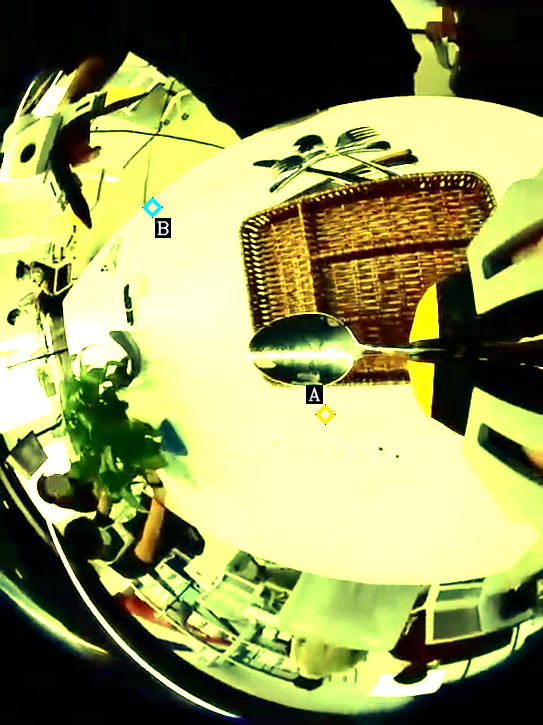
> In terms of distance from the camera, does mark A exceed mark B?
no
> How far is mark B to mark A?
62.9cm
